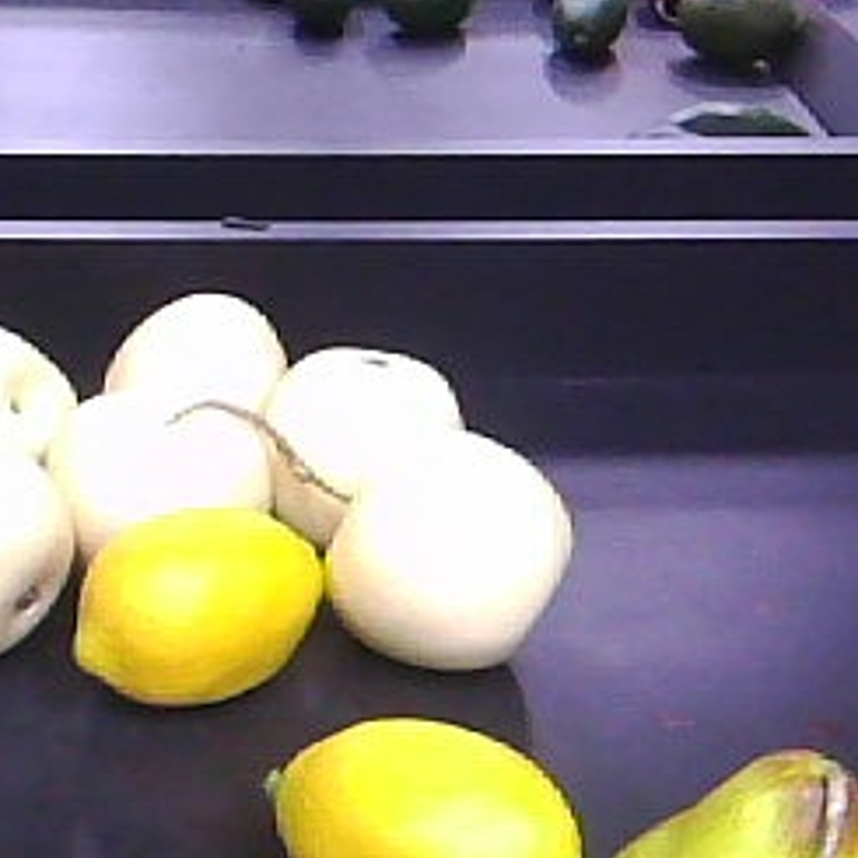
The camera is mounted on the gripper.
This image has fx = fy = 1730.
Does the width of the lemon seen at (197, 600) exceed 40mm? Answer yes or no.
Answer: yes
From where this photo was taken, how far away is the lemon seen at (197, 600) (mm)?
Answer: Maybe 559mm.
